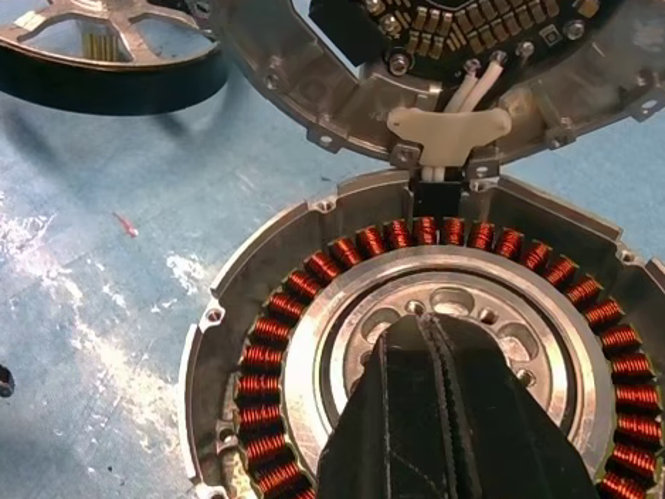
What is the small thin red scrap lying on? The blue work surface
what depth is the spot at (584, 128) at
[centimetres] 11.5
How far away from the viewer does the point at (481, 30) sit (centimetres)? 10.4
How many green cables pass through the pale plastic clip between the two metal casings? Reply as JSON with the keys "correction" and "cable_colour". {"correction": "The cables at the pale clip are not green.", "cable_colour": "white"}
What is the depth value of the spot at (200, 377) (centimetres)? 10.6
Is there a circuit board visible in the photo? Yes, at the top.
